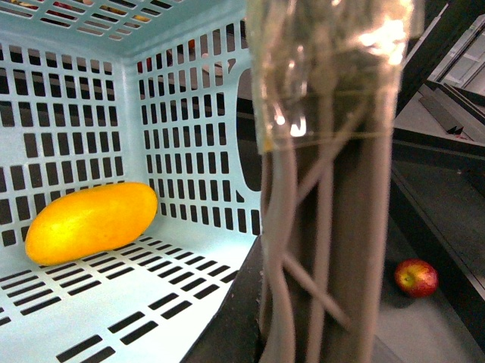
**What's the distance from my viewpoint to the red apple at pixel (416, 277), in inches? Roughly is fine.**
Approximately 24 inches.

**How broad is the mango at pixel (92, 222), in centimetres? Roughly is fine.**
Just about 6 centimetres.

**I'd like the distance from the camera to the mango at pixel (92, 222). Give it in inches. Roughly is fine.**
It's roughly 10 inches from the lens.

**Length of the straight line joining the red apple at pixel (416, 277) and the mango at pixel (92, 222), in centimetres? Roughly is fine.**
approx 62 centimetres

